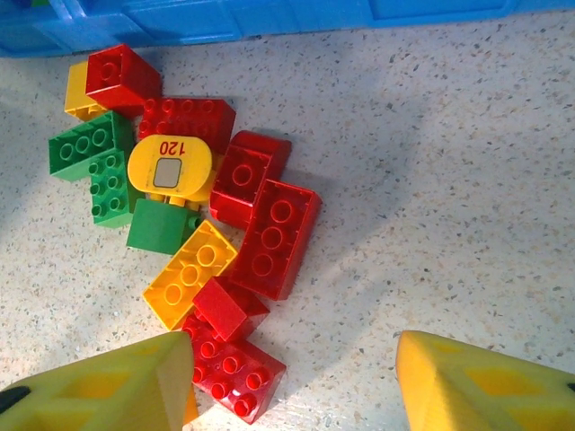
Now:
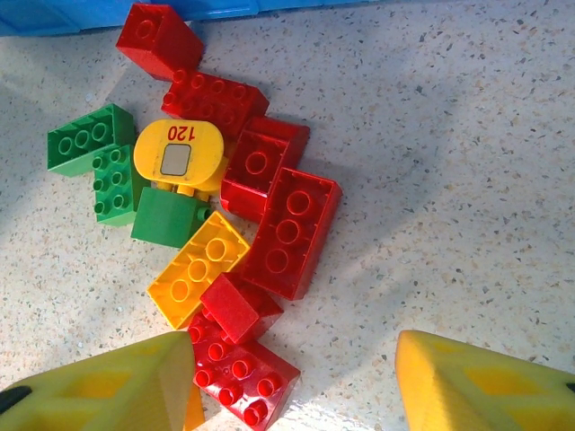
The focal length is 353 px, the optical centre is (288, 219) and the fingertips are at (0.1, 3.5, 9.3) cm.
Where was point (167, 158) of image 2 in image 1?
[159, 171]
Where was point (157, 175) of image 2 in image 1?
[150, 187]
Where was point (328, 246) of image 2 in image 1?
[309, 250]
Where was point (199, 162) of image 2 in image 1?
[189, 175]
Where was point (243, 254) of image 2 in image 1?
[232, 259]
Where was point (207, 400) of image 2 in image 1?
[200, 396]
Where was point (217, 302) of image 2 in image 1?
[208, 304]
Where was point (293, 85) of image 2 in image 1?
[275, 102]
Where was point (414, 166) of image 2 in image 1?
[386, 176]
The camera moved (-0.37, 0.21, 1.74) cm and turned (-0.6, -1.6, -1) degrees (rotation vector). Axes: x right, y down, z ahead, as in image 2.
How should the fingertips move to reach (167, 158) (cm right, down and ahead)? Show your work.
In image 1: (159, 171)
Lens distortion: small
Without the rotation = (159, 171) rotated by (0.6, 1.6, 1) degrees = (171, 166)
Parallax in y = 166 - 158 = 8 px, too small to triangulate
Depth by eye ~ 20.5 cm
Right of the camera = (x - centre x) * depth / focal length = (167 - 288) * 20.5 / 353 = -7.0 cm
Down from the camera = (y - centre y) * depth / focal length = (158 - 219) * 20.5 / 353 = -3.5 cm
Offset = (right, down, depth) - fingertips = (-7.0, -3.5, 20.5) - (0.1, 3.5, 9.3) = (-7.1, -7.0, 11.2) cm
If I closed now, would that point be between the fingertips? no
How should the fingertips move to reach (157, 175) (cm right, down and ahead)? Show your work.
In image 1: (150, 187)
Lens distortion: small
Without the rotation = (150, 187) rotated by (0.6, 1.6, 1) degrees = (162, 181)
Parallax in y = 181 - 175 = 6 px, too small to triangulate
Depth by eye ~ 20.5 cm
Right of the camera = (x - centre x) * depth / focal length = (157 - 288) * 20.5 / 353 = -7.6 cm
Down from the camera = (y - centre y) * depth / focal length = (175 - 219) * 20.5 / 353 = -2.6 cm
Offset = (right, down, depth) - fingertips = (-7.6, -2.6, 20.5) - (0.1, 3.5, 9.3) = (-7.7, -6.1, 11.2) cm
If I closed now, would that point be between the fingertips? no
